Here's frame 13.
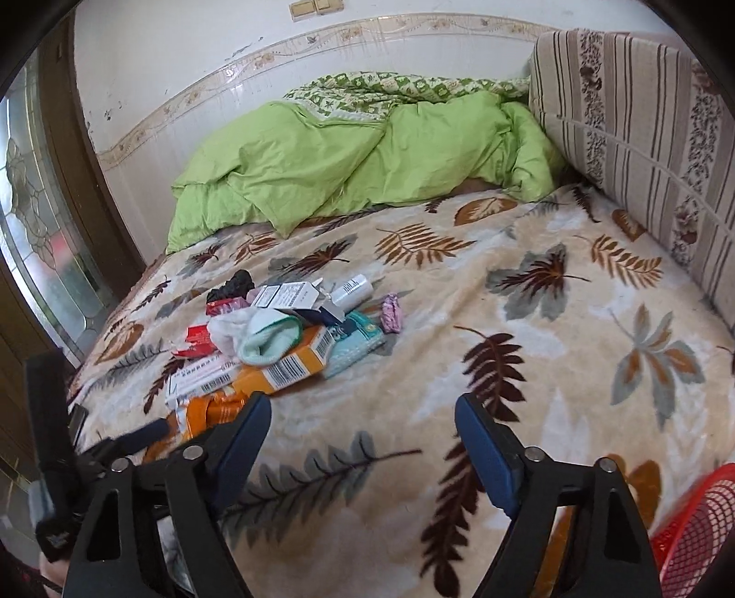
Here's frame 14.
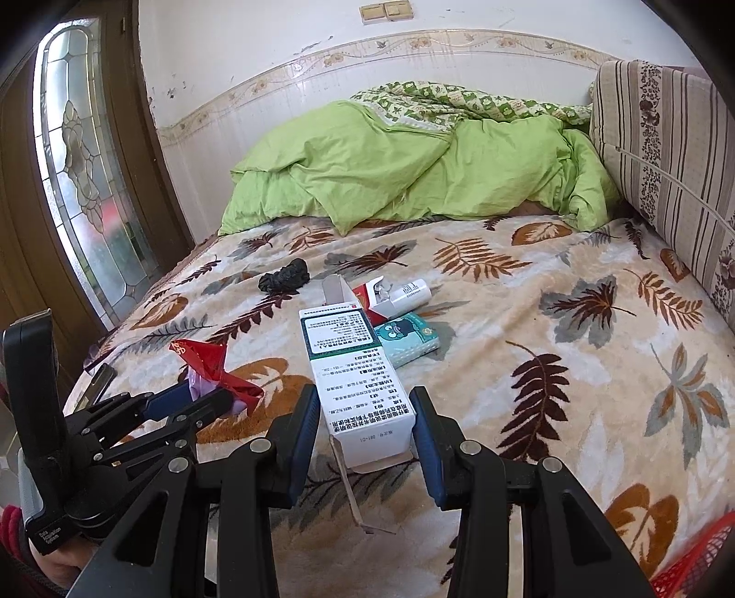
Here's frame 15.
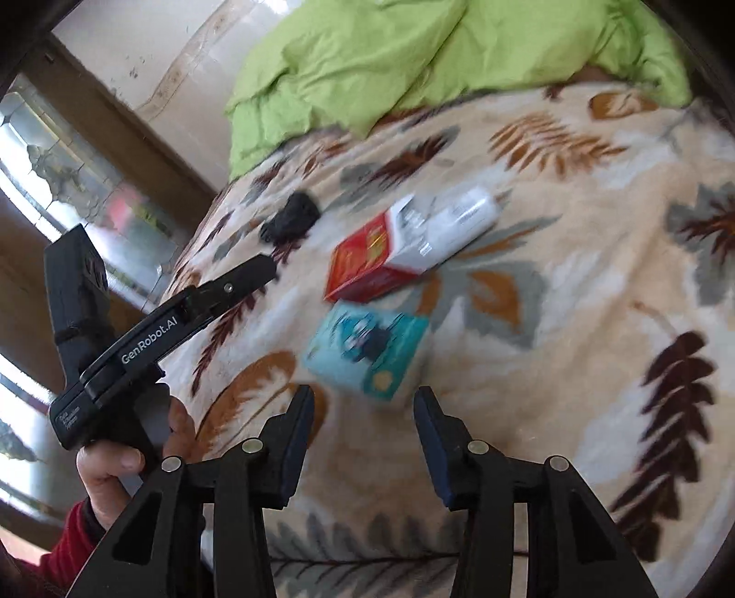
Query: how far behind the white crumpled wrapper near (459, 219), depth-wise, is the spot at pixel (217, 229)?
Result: Behind the white crumpled wrapper near (459, 219), at a greater camera distance, sits the spot at pixel (217, 229), by 37.6 cm.
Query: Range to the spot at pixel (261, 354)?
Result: By my estimate, the spot at pixel (261, 354) is 24.2 cm from the camera.
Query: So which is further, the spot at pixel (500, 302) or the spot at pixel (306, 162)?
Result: When the spot at pixel (500, 302) and the spot at pixel (306, 162) are compared by camera distance, the farther is the spot at pixel (306, 162).
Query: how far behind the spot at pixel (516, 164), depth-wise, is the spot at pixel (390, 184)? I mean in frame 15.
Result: The front-to-back separation from the spot at pixel (516, 164) back to the spot at pixel (390, 184) is 7.7 cm.
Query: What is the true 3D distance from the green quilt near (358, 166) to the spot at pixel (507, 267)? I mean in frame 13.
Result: The spot at pixel (507, 267) lies at a distance from the green quilt near (358, 166) of about 41.9 cm.
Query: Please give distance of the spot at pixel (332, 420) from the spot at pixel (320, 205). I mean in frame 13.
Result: From the spot at pixel (332, 420) to the spot at pixel (320, 205) it is 49.1 cm.
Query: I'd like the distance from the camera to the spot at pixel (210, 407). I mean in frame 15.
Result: The spot at pixel (210, 407) sits 23.9 cm from the camera.
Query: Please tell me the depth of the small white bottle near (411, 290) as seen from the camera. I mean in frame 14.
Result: Measured from the camera, the small white bottle near (411, 290) is 32.5 cm away.
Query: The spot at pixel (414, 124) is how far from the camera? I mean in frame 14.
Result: The distance between the lens and the spot at pixel (414, 124) is 54.9 cm.
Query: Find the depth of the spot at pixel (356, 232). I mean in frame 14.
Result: Measured from the camera, the spot at pixel (356, 232) is 60.0 cm away.
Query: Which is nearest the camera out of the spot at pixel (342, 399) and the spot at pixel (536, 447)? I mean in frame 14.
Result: Of the spot at pixel (342, 399) and the spot at pixel (536, 447), the shallower in depth is the spot at pixel (342, 399).
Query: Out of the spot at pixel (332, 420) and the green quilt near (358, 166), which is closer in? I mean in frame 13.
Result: Of the green quilt near (358, 166) and the spot at pixel (332, 420), the one nearer the lens is the spot at pixel (332, 420).
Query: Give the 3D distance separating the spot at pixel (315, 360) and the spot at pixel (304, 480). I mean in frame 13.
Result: As the crow flies, the spot at pixel (315, 360) to the spot at pixel (304, 480) is 9.8 cm.
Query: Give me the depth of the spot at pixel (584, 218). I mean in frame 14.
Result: The spot at pixel (584, 218) is at a depth of 40.6 cm.
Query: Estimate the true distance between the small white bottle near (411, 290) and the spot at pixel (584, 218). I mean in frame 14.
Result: The distance of the small white bottle near (411, 290) from the spot at pixel (584, 218) is about 42.8 cm.
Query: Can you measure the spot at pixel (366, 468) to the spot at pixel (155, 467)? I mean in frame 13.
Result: The distance from the spot at pixel (366, 468) to the spot at pixel (155, 467) is 15.7 cm.
